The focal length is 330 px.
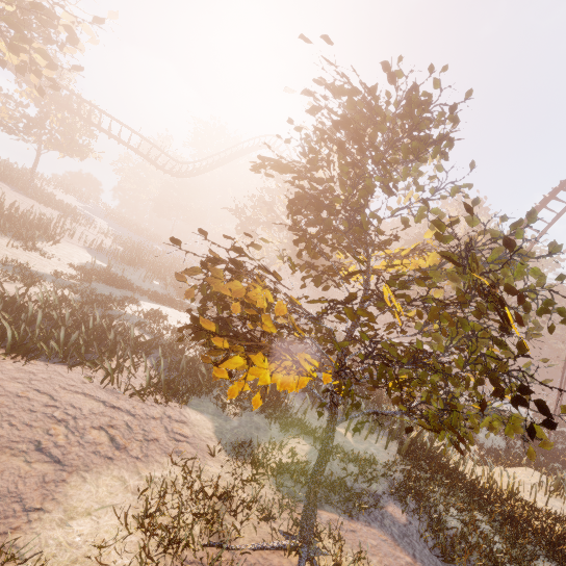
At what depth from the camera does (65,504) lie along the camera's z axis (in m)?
4.87

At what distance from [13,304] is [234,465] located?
869cm

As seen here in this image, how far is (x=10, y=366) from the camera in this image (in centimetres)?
727

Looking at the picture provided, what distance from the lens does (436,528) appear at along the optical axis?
7.02 m

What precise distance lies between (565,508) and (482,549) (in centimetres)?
959

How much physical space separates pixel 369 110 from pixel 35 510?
744 cm

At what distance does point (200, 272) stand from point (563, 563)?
12.3m

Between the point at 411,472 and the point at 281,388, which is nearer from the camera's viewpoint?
the point at 281,388

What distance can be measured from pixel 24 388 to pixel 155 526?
4.04 metres

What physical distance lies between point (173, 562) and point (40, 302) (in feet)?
32.5

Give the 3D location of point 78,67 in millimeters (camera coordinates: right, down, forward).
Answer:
(-9667, -10165, 16028)

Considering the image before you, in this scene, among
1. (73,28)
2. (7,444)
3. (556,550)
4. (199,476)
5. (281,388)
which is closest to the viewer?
(281,388)

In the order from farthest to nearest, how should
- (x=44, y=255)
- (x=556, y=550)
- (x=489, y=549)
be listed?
(x=44, y=255) > (x=556, y=550) > (x=489, y=549)

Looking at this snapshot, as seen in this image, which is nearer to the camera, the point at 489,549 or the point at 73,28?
the point at 489,549

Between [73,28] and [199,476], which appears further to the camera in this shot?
[73,28]

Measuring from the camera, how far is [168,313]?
1944 centimetres

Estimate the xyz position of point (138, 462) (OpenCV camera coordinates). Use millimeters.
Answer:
(-2824, 3518, 6355)

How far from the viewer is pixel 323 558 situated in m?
5.53

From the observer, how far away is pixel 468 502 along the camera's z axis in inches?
400

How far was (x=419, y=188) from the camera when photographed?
4.82 meters

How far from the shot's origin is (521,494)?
1328cm

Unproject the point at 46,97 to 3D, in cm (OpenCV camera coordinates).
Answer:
(-1951, -1524, 2782)

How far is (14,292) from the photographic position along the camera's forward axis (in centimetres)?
1220
